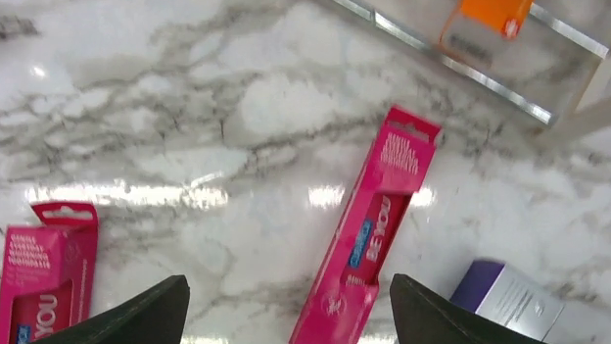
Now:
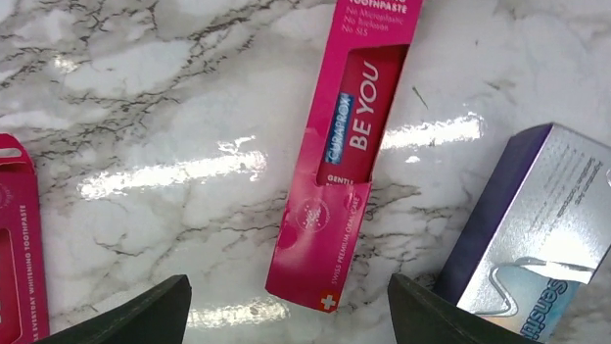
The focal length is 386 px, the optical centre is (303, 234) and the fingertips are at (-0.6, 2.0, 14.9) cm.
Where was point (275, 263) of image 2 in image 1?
[298, 335]
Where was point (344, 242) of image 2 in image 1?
[355, 327]
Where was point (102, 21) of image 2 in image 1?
[179, 123]
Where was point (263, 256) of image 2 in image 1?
[281, 326]
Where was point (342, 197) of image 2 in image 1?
[358, 294]
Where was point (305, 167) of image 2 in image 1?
[333, 268]
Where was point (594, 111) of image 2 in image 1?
[529, 250]
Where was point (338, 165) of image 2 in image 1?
[356, 269]
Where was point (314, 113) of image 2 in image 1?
[345, 230]
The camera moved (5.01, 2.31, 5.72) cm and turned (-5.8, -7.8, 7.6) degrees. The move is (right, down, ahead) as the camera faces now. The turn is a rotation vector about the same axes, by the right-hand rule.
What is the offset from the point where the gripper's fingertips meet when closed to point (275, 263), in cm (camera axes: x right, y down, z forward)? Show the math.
Match in image 1: (298, 335)
Lens distortion: small
With the camera's turn undone = (298, 335) rotated by (5.8, 7.8, -7.6) degrees = (361, 291)
Disparity in x = 361 - 275 = 86 px
Pixels from centre = 361 - 303 = 58 px
Depth = (focal length · move right - pixels from centre · move ahead) / disparity = (386 · 5.01 - 58 · 5.72) / 86 = (1933.86 - 331.76) / 86 = 1602.1 / 86 = 18.6 cm
Right of the camera = (x - centre x) · depth / focal length = (275 - 303) · 18.6 / 386 = -1.3 cm
Down from the camera = (y - centre y) · depth / focal length = (263 - 234) · 18.6 / 386 = 1.4 cm
Offset = (right, down, depth) - fingertips = (-1.3, 1.4, 18.6) - (-0.6, 2.0, 14.9) = (-0.7, -0.6, 3.7) cm
Between the fingers? no
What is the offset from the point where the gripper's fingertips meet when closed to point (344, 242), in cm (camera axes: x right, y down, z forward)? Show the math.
Match in image 1: (355, 327)
Lens distortion: small
With the camera's turn undone = (355, 327) rotated by (5.8, 7.8, -7.6) degrees = (418, 277)
Disparity in x = 418 - 344 = 74 px
Pixels from centre = 418 - 303 = 115 px
Depth = (focal length · move right - pixels from centre · move ahead) / disparity = (386 · 5.01 - 115 · 5.72) / 74 = (1933.86 - 657.8) / 74 = 1276.06 / 74 = 17.2 cm
Right of the camera = (x - centre x) · depth / focal length = (344 - 303) · 17.2 / 386 = 1.8 cm
Down from the camera = (y - centre y) · depth / focal length = (242 - 234) · 17.2 / 386 = 0.4 cm
Offset = (right, down, depth) - fingertips = (1.8, 0.4, 17.2) - (-0.6, 2.0, 14.9) = (2.4, -1.6, 2.3) cm
Between the fingers? no
